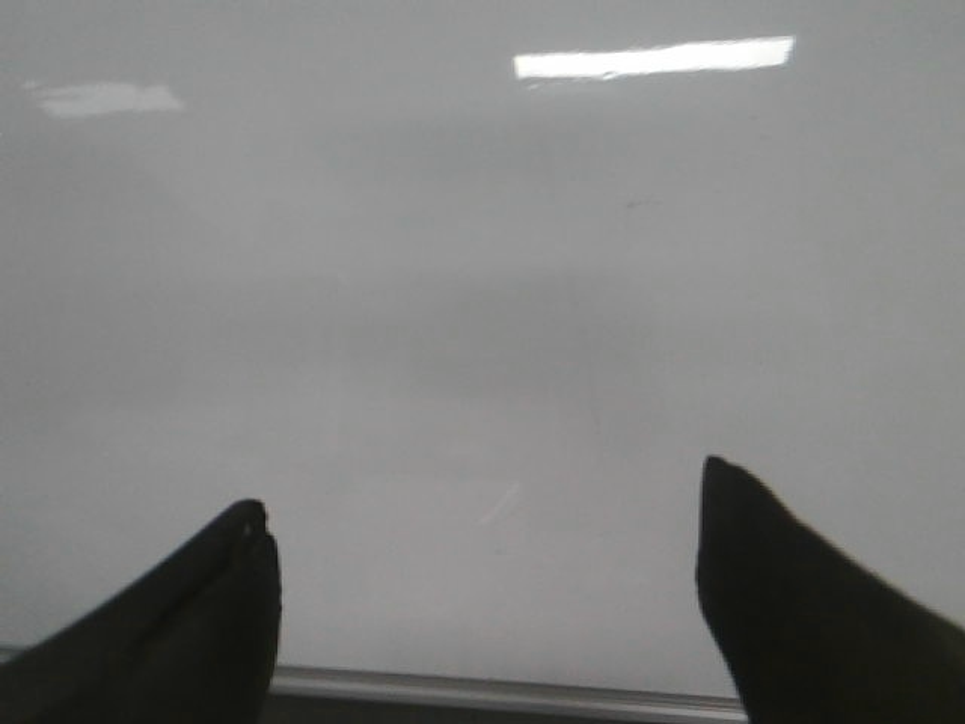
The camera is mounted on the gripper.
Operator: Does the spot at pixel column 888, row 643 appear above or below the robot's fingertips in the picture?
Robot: below
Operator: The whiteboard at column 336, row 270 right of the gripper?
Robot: no
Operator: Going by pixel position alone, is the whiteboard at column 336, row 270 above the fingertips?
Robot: yes
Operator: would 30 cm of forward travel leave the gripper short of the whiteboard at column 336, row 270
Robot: no
